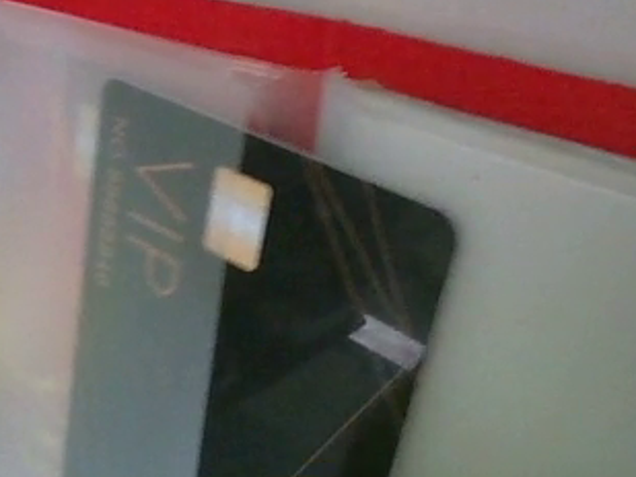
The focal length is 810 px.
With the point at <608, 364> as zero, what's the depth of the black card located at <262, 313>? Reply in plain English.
The additional distance from the camera to the black card located at <262, 313>, beyond the point at <608, 364>, is 2.4 cm.
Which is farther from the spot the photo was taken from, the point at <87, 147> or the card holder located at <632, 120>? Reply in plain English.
From the camera's viewpoint, the farther of the point at <87, 147> and the card holder located at <632, 120> is the point at <87, 147>.
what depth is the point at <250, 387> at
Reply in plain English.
From the look of it, the point at <250, 387> is 11.1 cm from the camera.
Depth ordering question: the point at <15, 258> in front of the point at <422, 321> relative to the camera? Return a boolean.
False
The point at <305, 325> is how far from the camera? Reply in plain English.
The distance from the camera to the point at <305, 325> comes out to 10.4 cm.
